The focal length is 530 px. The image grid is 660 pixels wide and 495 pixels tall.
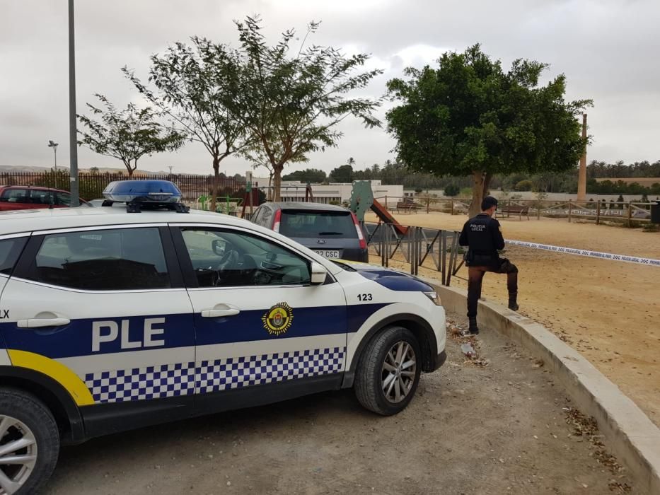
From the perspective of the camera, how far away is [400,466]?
11.0ft

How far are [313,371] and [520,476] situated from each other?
1.46 meters

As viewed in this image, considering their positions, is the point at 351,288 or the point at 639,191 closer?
the point at 351,288

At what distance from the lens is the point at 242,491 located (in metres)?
3.01

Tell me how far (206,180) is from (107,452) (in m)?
30.2

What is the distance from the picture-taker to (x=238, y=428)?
3820 millimetres

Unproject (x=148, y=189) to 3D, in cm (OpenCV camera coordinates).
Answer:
(-133, -42, 388)

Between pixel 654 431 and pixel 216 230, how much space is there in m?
3.11

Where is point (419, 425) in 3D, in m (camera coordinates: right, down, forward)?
(0.67, 1.34, 3.96)

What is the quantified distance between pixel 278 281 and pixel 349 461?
1261mm

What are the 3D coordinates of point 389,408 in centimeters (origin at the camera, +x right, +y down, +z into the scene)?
(45, 122, 399)

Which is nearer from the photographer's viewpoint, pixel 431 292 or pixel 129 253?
pixel 129 253

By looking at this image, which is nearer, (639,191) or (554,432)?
(554,432)

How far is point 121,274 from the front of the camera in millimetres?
3064

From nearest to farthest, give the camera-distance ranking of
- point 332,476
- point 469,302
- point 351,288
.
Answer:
point 332,476, point 351,288, point 469,302

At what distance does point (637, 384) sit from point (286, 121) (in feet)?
38.5

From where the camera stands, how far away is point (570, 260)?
44.3 ft

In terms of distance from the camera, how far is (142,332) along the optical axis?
2963mm

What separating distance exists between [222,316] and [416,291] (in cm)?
166

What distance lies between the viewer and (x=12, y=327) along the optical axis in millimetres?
2627

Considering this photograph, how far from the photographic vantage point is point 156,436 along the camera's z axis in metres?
3.67

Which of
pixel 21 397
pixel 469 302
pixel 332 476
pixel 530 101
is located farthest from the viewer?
pixel 530 101

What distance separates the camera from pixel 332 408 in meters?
4.23
